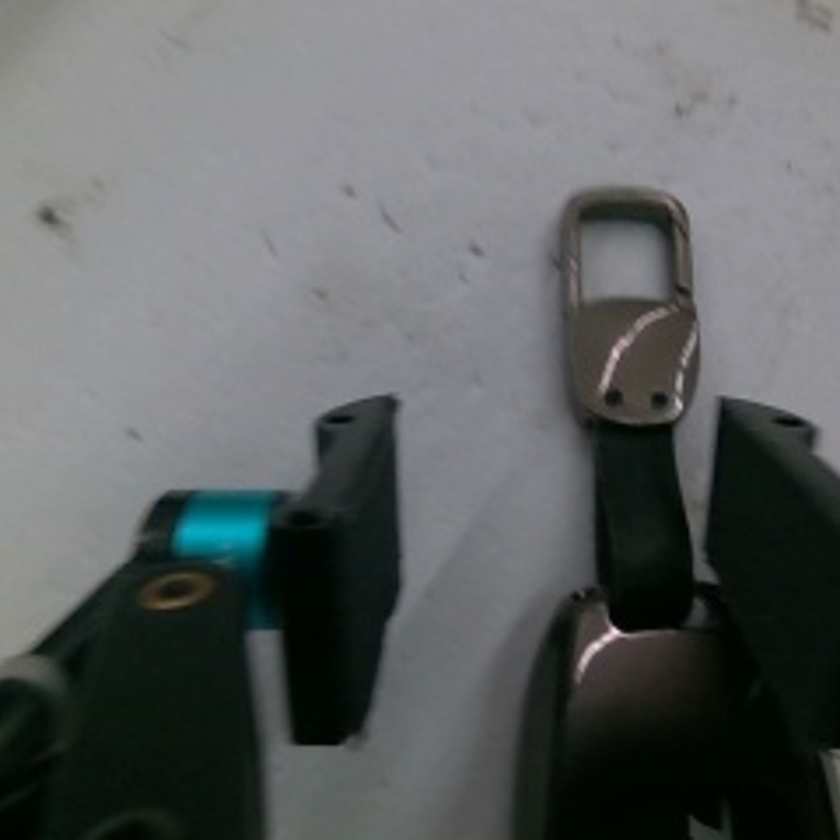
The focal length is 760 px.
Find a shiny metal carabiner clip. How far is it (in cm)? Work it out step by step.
Location: (628, 334)
Opposite edges: (568, 312), (690, 303)
Size in the image = √((690 − 568)² + (312 − 303)²) = 122 px
Real size ≈ 2.0 cm
Distance = focal length × real size / size in the image = 760 × 2.0 / 122 = 12.5 cm
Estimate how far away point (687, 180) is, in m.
0.137
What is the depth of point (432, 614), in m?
0.116
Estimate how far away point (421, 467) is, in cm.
12.3
